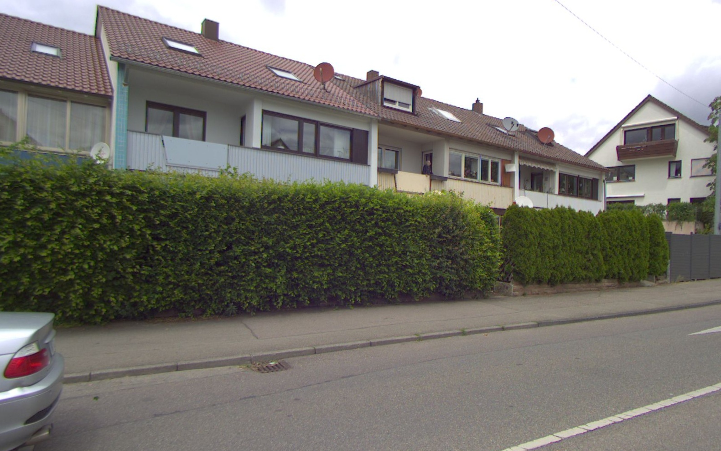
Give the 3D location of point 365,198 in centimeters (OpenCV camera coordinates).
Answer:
(12, -59, 1031)

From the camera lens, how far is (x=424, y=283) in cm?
1148

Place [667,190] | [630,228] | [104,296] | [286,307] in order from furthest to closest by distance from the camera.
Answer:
[667,190]
[630,228]
[286,307]
[104,296]

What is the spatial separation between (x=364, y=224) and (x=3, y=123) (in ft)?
35.8

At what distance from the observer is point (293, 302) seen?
9.89 m

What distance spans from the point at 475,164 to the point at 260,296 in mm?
15277

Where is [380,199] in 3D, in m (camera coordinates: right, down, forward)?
(0.46, -0.58, 10.50)

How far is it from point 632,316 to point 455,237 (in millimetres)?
4184

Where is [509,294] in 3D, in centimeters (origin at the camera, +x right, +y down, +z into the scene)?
(398, 178, 1201)

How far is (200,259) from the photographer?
28.5ft

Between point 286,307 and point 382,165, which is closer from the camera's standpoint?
point 286,307

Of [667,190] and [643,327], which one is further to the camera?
[667,190]

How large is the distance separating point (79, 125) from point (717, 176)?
3845 cm

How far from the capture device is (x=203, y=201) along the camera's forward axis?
873 centimetres

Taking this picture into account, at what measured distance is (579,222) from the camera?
47.1 feet

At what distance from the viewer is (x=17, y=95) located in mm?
12796

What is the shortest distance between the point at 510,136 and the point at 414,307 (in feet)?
59.1

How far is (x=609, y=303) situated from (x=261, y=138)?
11.9 metres

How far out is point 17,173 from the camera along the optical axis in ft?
23.7

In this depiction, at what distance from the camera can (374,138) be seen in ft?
59.4

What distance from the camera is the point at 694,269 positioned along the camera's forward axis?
18.9 m

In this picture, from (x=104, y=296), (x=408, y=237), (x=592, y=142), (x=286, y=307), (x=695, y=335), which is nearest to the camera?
(x=695, y=335)

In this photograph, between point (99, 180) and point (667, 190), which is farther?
point (667, 190)
